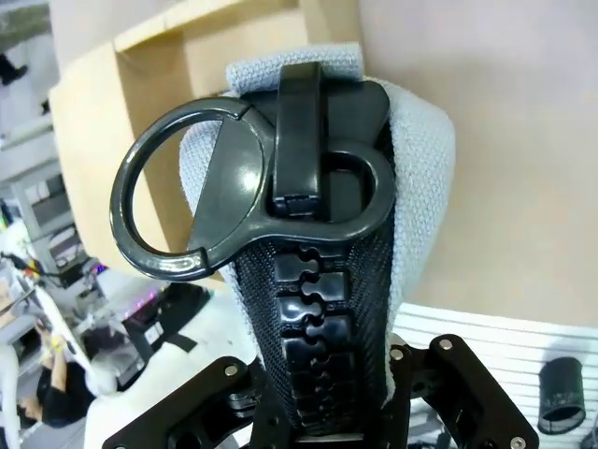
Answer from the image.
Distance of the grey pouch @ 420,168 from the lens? about 7 cm
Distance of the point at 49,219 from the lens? about 149 cm
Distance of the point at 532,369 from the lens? about 42 cm
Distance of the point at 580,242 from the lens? about 21 cm
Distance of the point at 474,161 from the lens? about 23 cm
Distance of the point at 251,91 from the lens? about 8 cm
